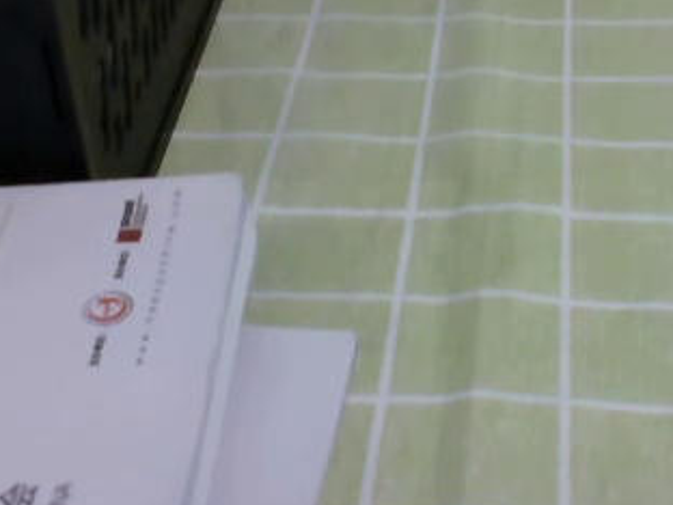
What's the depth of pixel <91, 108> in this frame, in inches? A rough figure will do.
14in
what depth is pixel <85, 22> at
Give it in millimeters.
340mm
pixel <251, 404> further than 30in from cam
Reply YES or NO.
NO
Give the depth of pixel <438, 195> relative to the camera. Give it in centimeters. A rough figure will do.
40cm
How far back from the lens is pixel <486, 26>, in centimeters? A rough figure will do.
47cm
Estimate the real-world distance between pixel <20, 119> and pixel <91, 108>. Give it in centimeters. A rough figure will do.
2cm
